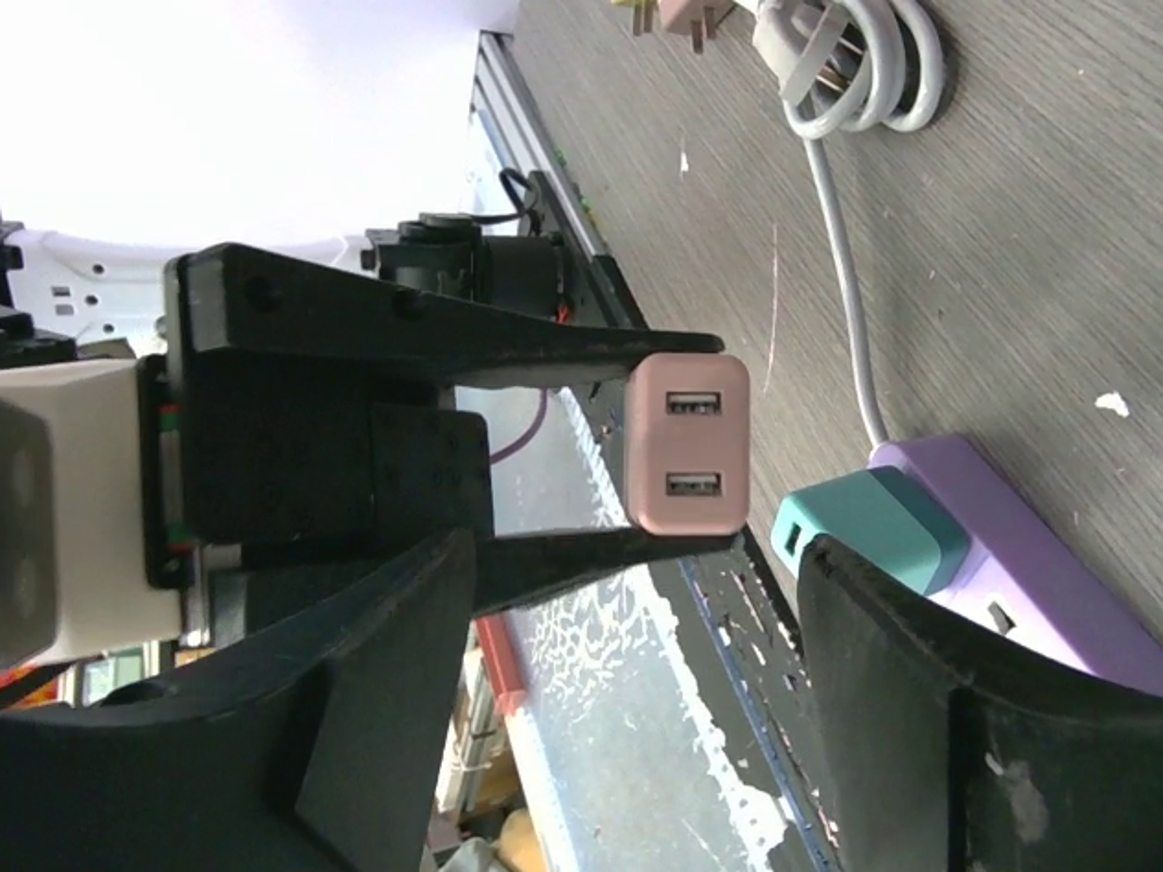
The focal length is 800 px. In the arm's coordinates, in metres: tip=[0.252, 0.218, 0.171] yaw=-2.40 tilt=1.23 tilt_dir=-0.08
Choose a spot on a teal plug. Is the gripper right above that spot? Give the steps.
Teal plug: at (871, 506)
Where the gripper would land: (1142, 482)
Gap right in the picture ≈ -0.051 m
Gap up in the picture ≈ -0.010 m
Picture right, in the arm's axes = (cos(yaw), sin(yaw)) = (cos(-2.40), sin(-2.40)) = (-0.737, -0.675)
Picture up, in the arm's axes = (-sin(yaw), cos(yaw)) = (0.675, -0.737)
Move = gap right · picture right + gap up · picture up = -0.051 · (-0.737, -0.675) + (-0.010) · (0.675, -0.737) = (0.031, 0.042) m
Goal = tip + move = (0.252, 0.218) + (0.031, 0.042) = (0.283, 0.260) m
Distance to move = √(0.031² + 0.042²) = 0.052 m
Lined up (within 0.02 m)? 0.052 ≥ 0.02, so no
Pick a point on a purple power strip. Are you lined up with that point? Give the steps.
Purple power strip: at (1027, 593)
Where the gripper would land: (1142, 482)
Gap right in the picture ≈ -0.016 m
Gap up in the picture ≈ -0.032 m
Picture right, in the arm's axes = (cos(yaw), sin(yaw)) = (cos(-2.40), sin(-2.40)) = (-0.737, -0.675)
Picture up, in the arm's axes = (-sin(yaw), cos(yaw)) = (0.675, -0.737)
Move = gap right · picture right + gap up · picture up = -0.016 · (-0.737, -0.675) + (-0.032) · (0.675, -0.737) = (-0.010, 0.034) m
Goal = tip + move = (0.252, 0.218) + (-0.010, 0.034) = (0.242, 0.252) m
Distance to move = √((-0.010)² + 0.034²) = 0.035 m
Lined up (within 0.02 m)? 0.035 ≥ 0.02, so no
